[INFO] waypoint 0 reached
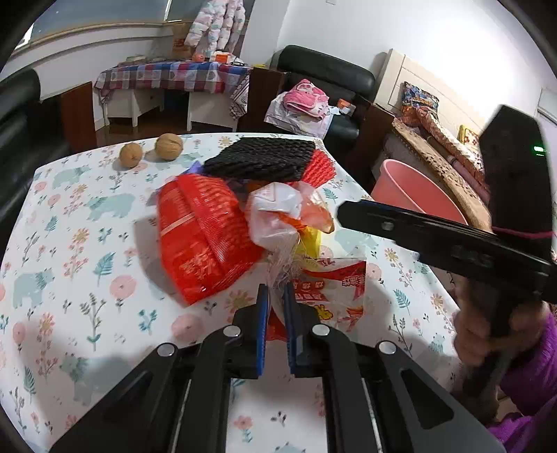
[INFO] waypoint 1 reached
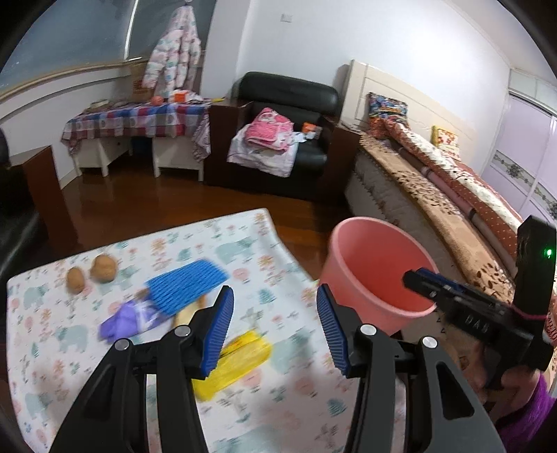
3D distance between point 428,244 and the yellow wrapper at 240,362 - 72.7 cm
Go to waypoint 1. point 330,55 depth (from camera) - 132.3 cm
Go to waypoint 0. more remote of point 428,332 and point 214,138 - point 214,138
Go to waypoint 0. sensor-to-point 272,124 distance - 122.8 cm
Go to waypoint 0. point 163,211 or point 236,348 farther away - point 163,211
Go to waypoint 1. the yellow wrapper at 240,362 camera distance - 18.4 cm
